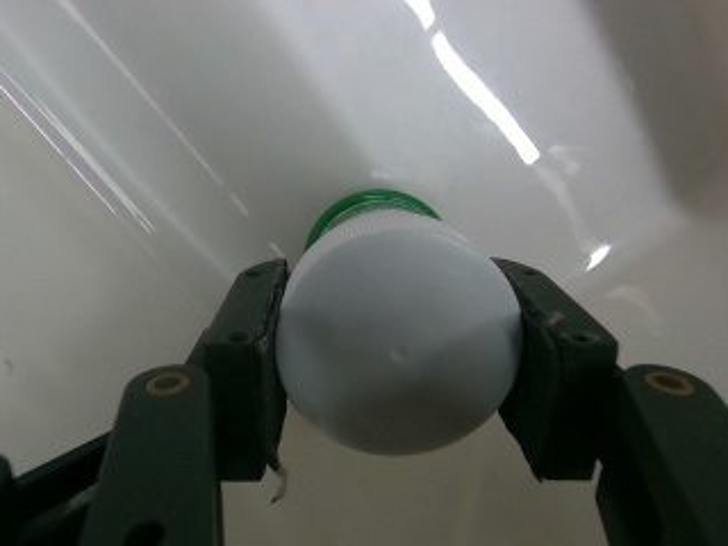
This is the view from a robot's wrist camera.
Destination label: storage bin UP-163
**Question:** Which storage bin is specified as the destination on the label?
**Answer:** Storage bin UP-163

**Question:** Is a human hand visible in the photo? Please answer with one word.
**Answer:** No

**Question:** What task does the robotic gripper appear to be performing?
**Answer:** The gripper appears to be grasping a capped container from above.

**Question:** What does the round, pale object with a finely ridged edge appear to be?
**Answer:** A white screw cap

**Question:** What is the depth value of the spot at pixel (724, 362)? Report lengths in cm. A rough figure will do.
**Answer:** About 15 cm from the camera.

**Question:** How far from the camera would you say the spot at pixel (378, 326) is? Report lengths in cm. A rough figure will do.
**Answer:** That's 8 cm.

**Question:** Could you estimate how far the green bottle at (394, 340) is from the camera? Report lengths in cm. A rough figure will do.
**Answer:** Depth: 8 cm.

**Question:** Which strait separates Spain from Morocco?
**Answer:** The Strait of Gibraltar separates Spain from Morocco.

